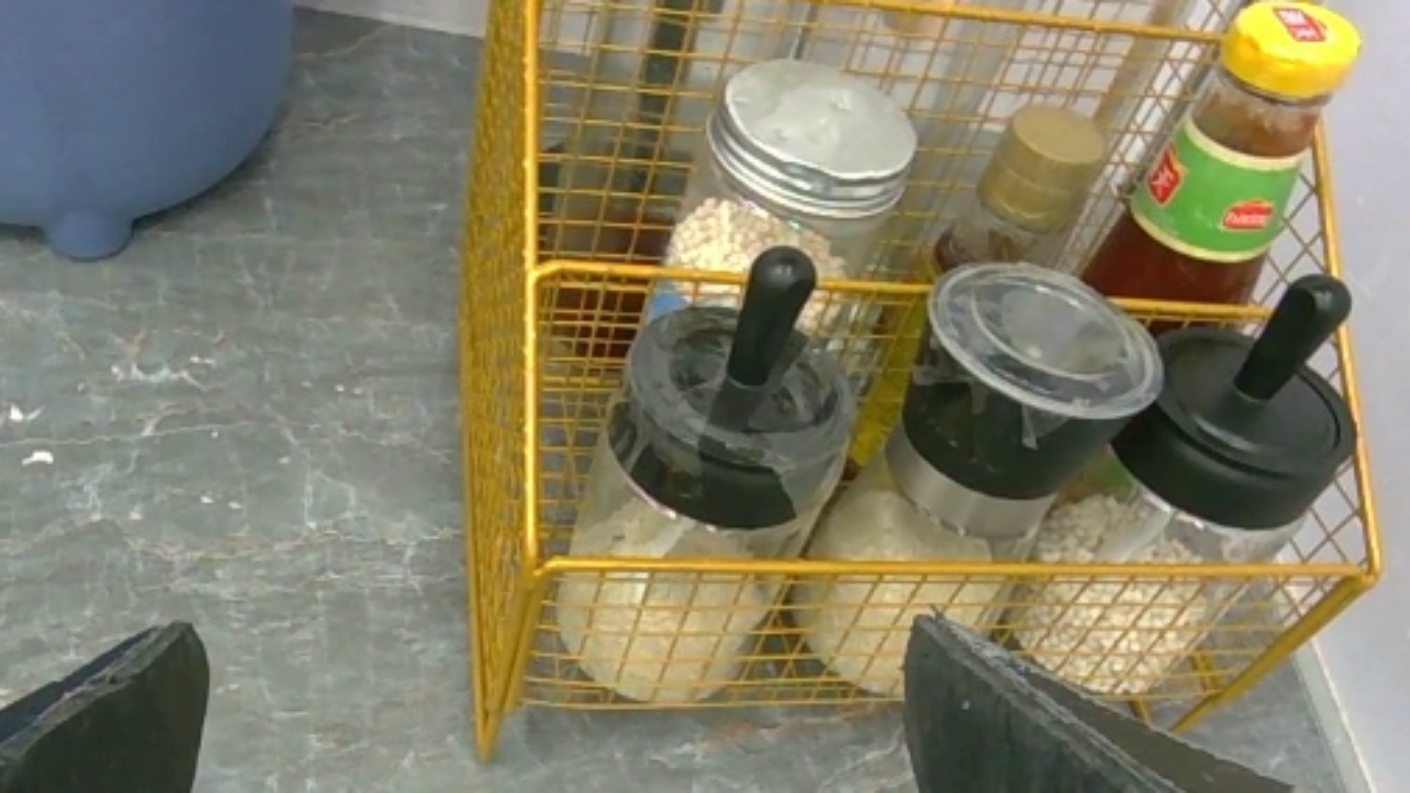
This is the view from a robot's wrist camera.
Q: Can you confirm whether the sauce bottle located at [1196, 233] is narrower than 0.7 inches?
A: no
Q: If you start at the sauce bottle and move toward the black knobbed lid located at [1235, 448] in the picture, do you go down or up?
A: down
